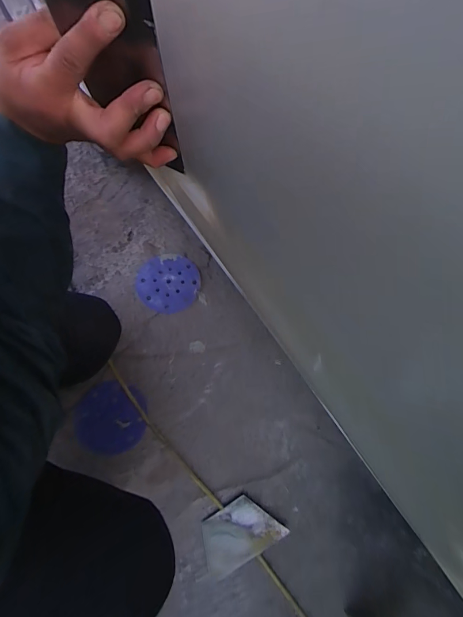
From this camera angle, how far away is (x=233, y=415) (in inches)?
30.09

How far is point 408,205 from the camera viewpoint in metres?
0.570

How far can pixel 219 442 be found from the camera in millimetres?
729

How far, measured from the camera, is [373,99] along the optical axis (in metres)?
0.574

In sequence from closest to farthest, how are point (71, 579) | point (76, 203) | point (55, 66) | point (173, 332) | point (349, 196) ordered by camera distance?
point (55, 66), point (71, 579), point (349, 196), point (173, 332), point (76, 203)

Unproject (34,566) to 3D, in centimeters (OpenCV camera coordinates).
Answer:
(-22.0, 28.9, 39.1)

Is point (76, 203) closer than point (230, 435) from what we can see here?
No

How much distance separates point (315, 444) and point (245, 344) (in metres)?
0.255

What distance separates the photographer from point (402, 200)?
22.57 inches

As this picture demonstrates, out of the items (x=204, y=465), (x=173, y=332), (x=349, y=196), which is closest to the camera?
(x=349, y=196)

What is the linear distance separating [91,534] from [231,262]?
41.6 centimetres

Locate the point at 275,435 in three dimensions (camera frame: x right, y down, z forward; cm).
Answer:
(9.3, 26.7, 73.4)

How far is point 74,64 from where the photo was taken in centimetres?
24.0

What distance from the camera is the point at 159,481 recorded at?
0.699 meters

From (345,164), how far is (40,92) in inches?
18.83

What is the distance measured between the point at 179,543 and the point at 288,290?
52.4 centimetres

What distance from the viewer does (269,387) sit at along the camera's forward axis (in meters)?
0.807

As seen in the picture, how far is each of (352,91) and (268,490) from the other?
0.751 metres

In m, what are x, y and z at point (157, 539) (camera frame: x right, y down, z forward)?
(-0.085, 0.264, 0.400)

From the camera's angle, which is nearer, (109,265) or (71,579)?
(71,579)

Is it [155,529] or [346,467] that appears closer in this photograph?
[155,529]

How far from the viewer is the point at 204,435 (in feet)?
2.420

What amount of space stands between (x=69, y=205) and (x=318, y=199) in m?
0.612
